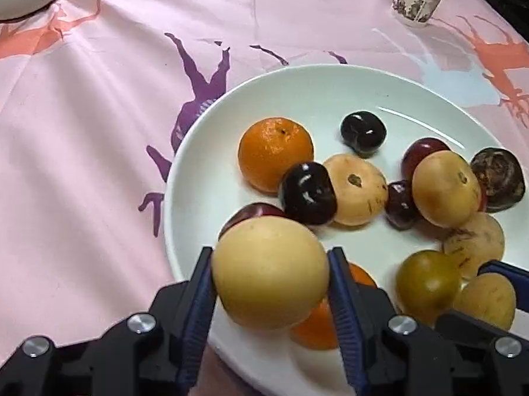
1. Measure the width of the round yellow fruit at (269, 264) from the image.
approximately 3.5 centimetres
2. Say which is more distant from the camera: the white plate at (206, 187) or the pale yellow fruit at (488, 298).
the white plate
